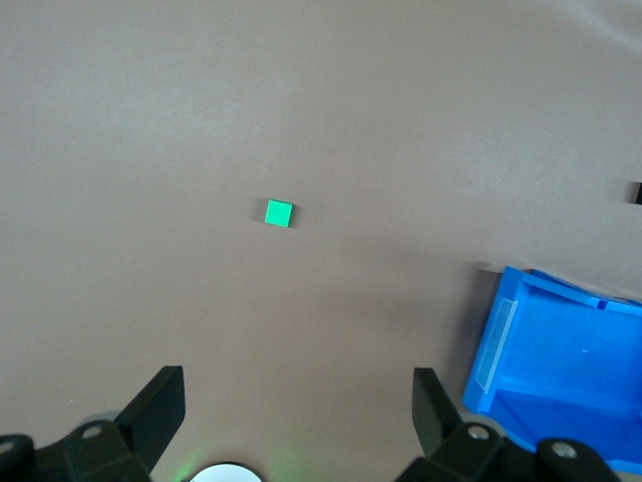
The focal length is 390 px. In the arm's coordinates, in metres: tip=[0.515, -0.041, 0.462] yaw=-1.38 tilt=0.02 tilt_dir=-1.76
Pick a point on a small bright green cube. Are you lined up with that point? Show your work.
Small bright green cube: at (279, 211)
Where the gripper would land: (311, 256)
Offset right in the image ≈ -0.046 m
Offset up in the image ≈ 0.073 m
Image right, in the arm's axes = (cos(yaw), sin(yaw)) = (cos(-1.38), sin(-1.38)) = (0.190, -0.982)
Image up, in the arm's axes = (-sin(yaw), cos(yaw)) = (0.982, 0.190)
Move = offset right × image right + offset up × image up = -0.046 × (0.190, -0.982) + 0.073 × (0.982, 0.190) = (0.063, 0.059) m
Goal = tip + move = (0.515, -0.041) + (0.063, 0.059) = (0.578, 0.018) m
Length of the move = √(0.063² + 0.059²) = 0.086 m
Lined up (within 0.02 m)? 0.086 ≥ 0.02, so no
